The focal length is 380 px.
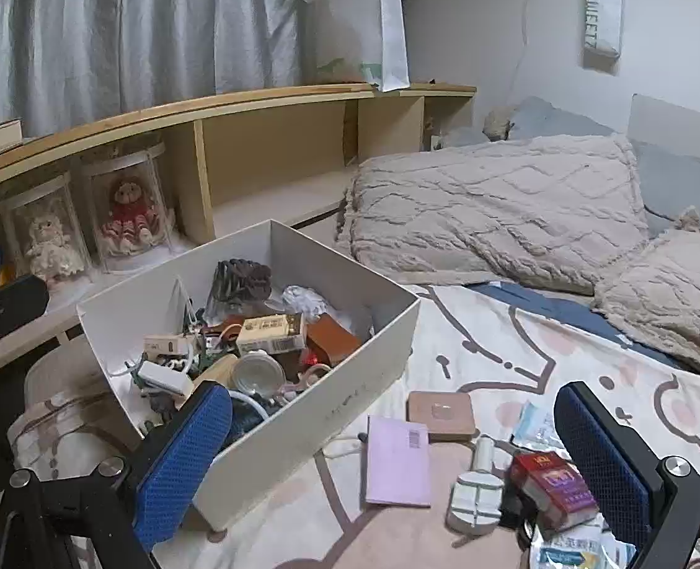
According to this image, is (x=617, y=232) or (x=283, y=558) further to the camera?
(x=617, y=232)

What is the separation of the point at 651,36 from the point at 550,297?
3.101 feet

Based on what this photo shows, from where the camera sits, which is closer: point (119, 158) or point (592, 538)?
point (592, 538)

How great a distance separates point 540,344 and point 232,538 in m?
0.463

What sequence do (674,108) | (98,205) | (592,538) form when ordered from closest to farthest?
(592,538)
(98,205)
(674,108)

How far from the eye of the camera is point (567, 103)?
100.1cm

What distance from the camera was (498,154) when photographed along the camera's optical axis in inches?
30.14

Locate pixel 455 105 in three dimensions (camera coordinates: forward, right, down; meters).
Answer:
(1.286, 0.382, -0.674)

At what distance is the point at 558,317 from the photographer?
0.543 metres

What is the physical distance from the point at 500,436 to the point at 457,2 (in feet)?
4.609

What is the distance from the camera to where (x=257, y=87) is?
92.6 cm

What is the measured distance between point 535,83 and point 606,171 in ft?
1.907

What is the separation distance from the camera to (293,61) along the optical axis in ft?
3.124

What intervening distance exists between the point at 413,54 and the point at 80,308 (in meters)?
1.440

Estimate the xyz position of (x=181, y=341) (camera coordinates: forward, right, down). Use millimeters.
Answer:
(397, -190, 63)

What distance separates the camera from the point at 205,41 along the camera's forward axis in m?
0.780

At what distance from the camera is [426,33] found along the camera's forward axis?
1224 millimetres

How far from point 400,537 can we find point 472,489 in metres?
0.083

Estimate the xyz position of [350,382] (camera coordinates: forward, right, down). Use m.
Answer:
(0.356, -0.001, 0.092)

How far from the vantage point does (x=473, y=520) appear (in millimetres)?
277

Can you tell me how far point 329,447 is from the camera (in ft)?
1.228

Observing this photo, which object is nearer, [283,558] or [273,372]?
[283,558]

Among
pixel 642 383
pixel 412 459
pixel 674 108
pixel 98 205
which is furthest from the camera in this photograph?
pixel 674 108
